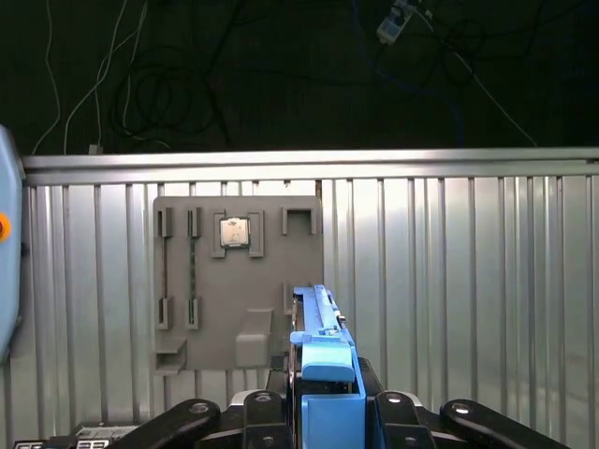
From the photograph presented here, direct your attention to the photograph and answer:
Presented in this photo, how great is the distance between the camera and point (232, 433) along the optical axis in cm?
9.8

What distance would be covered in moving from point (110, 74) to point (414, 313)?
1.308 m

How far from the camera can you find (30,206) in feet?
1.492

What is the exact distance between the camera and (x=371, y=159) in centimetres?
47.0

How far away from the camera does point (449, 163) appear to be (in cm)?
47.6

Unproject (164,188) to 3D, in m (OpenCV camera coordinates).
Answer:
(-0.170, -0.052, 0.463)

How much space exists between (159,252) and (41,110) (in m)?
1.185

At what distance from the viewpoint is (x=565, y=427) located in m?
0.482

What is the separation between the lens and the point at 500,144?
1304 millimetres

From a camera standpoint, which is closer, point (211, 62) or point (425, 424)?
point (425, 424)

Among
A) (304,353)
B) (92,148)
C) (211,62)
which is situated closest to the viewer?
(304,353)

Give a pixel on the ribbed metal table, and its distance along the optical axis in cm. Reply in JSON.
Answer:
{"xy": [448, 281], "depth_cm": 47.5}

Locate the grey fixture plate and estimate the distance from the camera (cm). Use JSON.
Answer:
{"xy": [215, 281], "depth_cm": 45.7}

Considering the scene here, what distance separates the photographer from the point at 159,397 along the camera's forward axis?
1.524ft

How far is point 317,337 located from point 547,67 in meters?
1.591

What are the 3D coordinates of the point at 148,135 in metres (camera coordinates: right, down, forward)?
(-0.529, -0.330, 1.289)

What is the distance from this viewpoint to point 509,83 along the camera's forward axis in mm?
1302

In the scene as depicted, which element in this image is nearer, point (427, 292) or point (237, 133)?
point (427, 292)

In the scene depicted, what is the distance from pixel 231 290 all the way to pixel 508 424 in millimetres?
387
